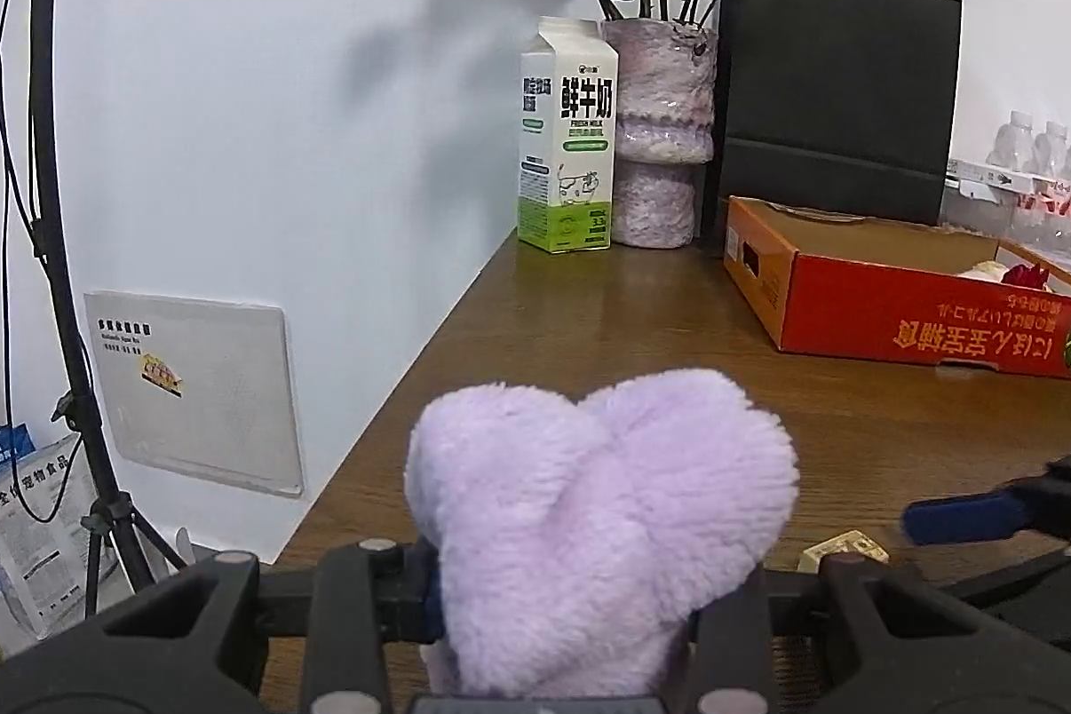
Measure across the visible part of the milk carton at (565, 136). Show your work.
True size ≈ 9.3 cm
Edge pixels: (520, 135), (614, 138)
Size in the image = sqrt((614 - 520)^2 + (138 - 135)^2) = 94 px
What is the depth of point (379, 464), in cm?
29.2
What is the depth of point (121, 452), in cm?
105.6
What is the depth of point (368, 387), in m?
0.931
